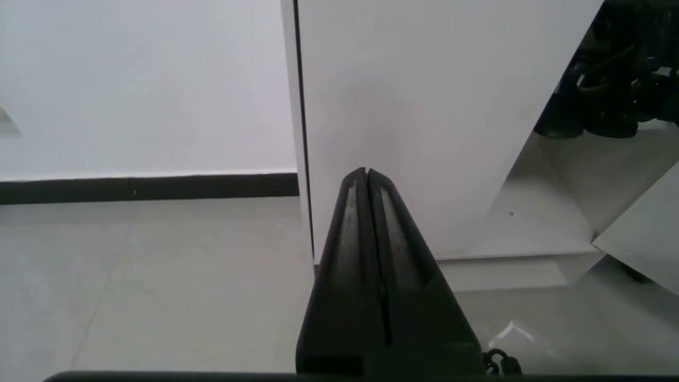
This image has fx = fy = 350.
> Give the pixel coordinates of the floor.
(159, 297)
